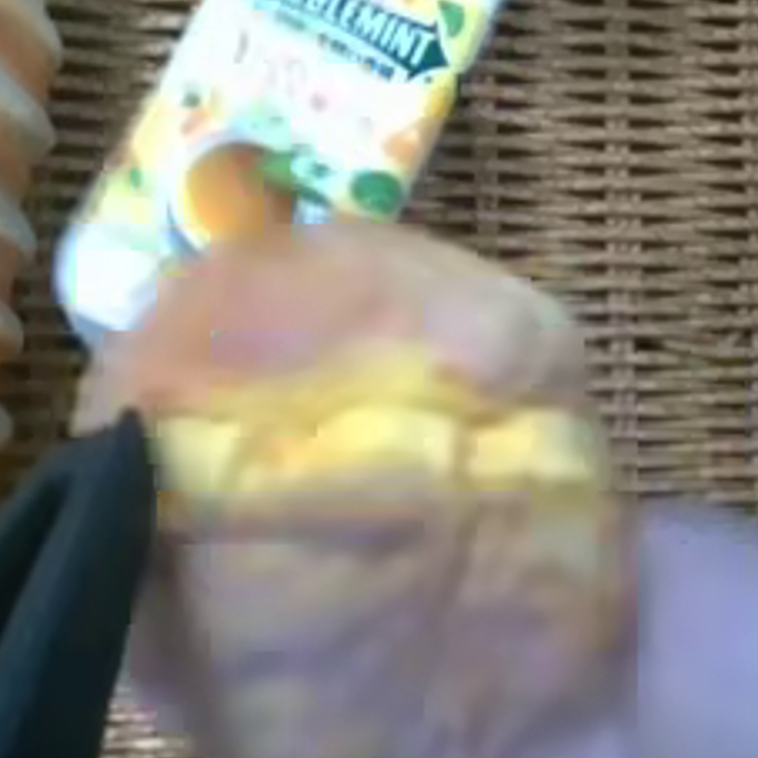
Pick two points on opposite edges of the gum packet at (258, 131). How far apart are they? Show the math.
Actual size ≈ 4.1 cm
Edges: (159, 74), (394, 209)
Apparent size = √((394 - 159)² + (209 - 74)²) = 271 px
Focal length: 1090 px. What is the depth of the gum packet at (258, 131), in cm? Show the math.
Depth = focal length × actual size / apparent size = 1090 × 4.1 / 271 = 16.5 cm
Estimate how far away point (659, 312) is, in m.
0.227
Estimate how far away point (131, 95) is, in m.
0.208
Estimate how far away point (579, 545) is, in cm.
12.7
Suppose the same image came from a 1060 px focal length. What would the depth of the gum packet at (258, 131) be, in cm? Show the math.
Depth = focal length × actual size / apparent size = 1060 × 4.1 / 271 = 16.0 cm
